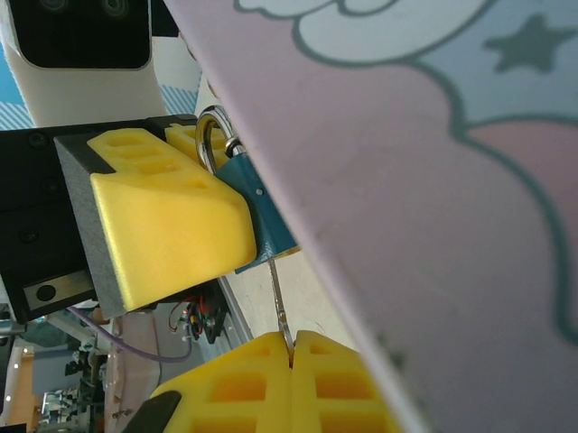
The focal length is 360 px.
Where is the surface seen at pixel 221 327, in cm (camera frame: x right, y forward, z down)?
(-8.1, 45.6, 14.1)

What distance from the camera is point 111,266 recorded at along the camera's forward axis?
0.088 m

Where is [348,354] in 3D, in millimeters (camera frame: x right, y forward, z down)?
(14, 77, 30)

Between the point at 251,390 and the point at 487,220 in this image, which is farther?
the point at 251,390

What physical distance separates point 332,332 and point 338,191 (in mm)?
237

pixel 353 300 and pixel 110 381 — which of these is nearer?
pixel 353 300

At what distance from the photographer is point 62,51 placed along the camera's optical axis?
0.118 metres

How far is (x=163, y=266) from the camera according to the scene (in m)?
0.083

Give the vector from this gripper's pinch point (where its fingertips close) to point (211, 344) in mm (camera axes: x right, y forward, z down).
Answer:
(-100, 386, 136)

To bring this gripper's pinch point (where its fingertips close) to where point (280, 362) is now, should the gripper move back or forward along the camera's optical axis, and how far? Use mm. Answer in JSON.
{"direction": "back", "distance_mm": 19}

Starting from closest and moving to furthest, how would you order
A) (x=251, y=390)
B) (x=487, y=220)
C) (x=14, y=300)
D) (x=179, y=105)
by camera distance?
(x=487, y=220)
(x=251, y=390)
(x=14, y=300)
(x=179, y=105)

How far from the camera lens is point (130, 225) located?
0.081m

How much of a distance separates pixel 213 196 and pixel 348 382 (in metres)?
0.048

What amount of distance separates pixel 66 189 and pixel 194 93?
25.07 inches

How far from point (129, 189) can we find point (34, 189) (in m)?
0.062

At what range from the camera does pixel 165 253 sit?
8.1 centimetres

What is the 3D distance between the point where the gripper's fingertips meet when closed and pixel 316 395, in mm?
30

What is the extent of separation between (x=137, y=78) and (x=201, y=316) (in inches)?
16.14

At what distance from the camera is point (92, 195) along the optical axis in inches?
3.33

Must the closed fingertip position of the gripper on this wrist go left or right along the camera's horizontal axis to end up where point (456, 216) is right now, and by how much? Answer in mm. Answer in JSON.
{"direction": "right", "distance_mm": 17}

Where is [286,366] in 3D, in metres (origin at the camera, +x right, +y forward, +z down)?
(0.000, 0.072, 0.030)

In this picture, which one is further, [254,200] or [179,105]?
[179,105]

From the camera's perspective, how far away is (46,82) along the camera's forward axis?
120 millimetres

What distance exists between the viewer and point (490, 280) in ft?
0.115

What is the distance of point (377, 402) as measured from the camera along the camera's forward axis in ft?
0.197

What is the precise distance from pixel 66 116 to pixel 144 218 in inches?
3.05

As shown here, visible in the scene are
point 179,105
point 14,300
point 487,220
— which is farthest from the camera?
point 179,105
